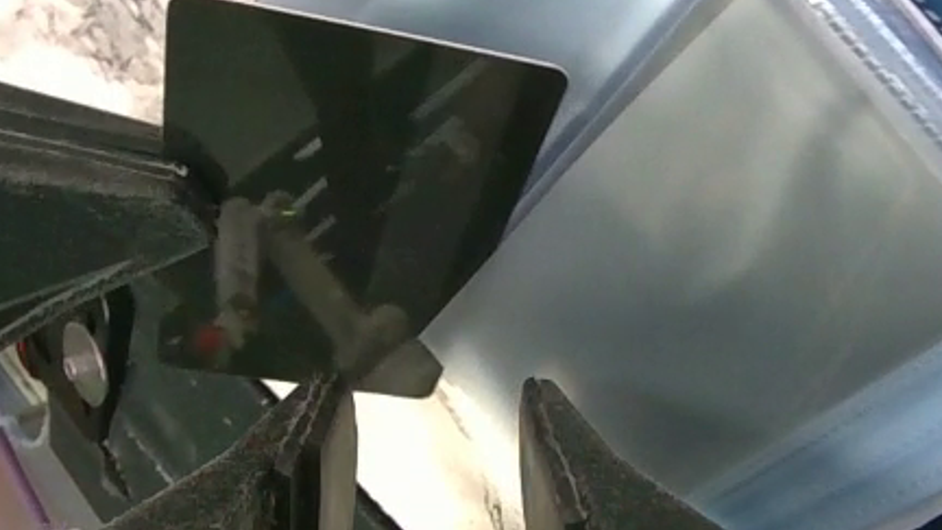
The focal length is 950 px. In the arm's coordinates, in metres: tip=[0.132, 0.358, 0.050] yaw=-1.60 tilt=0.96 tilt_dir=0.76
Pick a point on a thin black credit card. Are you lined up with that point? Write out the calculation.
Thin black credit card: at (356, 186)
Where the gripper would land, going straight down: (562, 351)
Error right in the image ~ -0.010 m
Error up in the image ~ 0.033 m
Image right, in the arm's axes = (cos(yaw), sin(yaw)) = (cos(-1.60), sin(-1.60)) = (-0.029, -1.000)
Image up, in the arm's axes = (-sin(yaw), cos(yaw)) = (1.000, -0.029)
Move = error right * image right + error up * image up = -0.010 * (-0.029, -1.000) + 0.033 * (1.000, -0.029) = (0.033, 0.009) m
New position = tip + move = (0.132, 0.358) + (0.033, 0.009) = (0.165, 0.367) m
Distance to move = sqrt(0.033**2 + 0.009**2) = 0.034 m
Lined up (within 0.02 m)? 0.034 >= 0.02, so no
